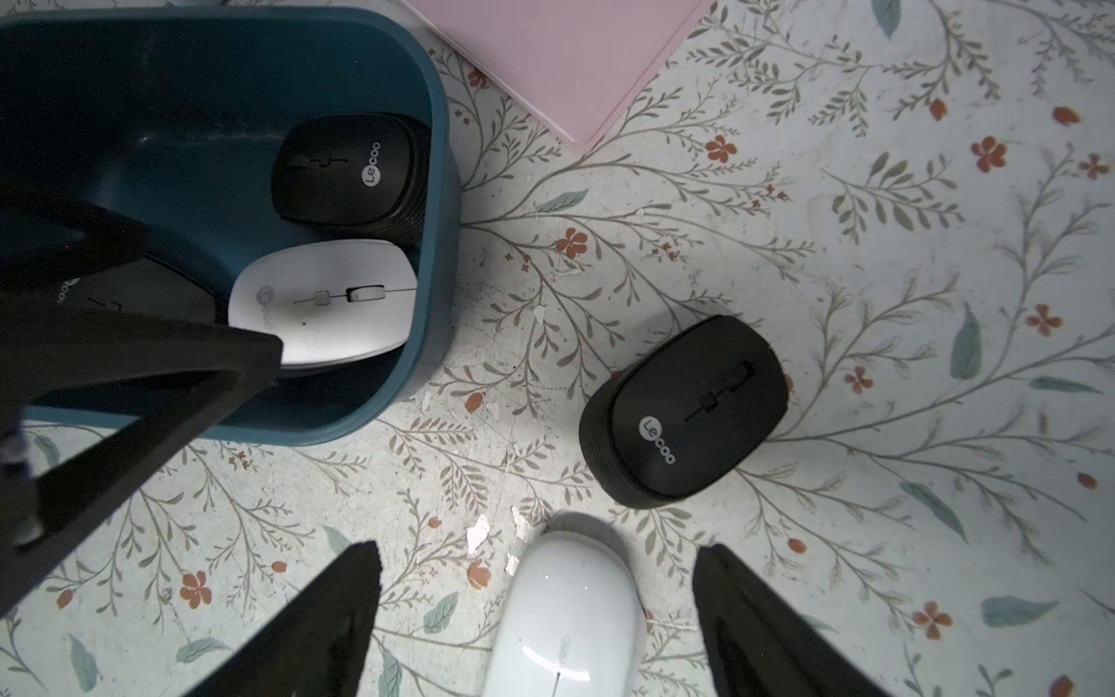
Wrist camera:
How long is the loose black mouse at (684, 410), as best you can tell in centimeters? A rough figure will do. 10 centimetres.
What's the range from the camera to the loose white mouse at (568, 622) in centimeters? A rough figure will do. 17 centimetres.
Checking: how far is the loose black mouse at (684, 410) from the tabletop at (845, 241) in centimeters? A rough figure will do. 12 centimetres.
